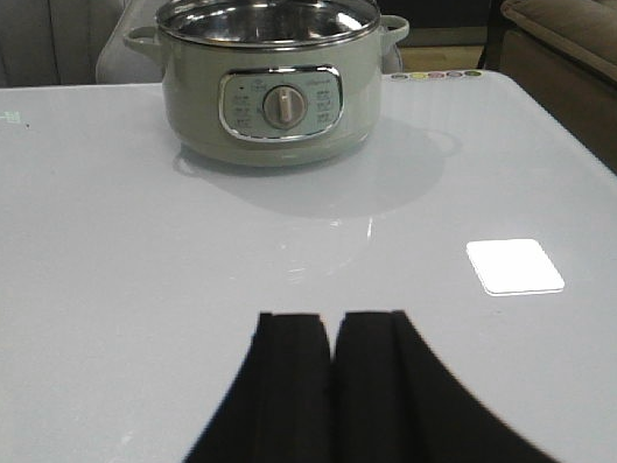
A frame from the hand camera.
Locate an electric pot and estimate the distance from the camera (meters).
=> column 266, row 86, 0.529 m
What distance separates point column 179, row 153 from the camera? Tell me briefly.
=> Roughly 0.650 m from the viewpoint.
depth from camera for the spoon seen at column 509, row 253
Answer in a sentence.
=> This image doesn't seem to have a spoon in it.
Checking: how far is point column 472, row 146 from my camera right now? Tell me briefly.
=> Maybe 0.658 m.
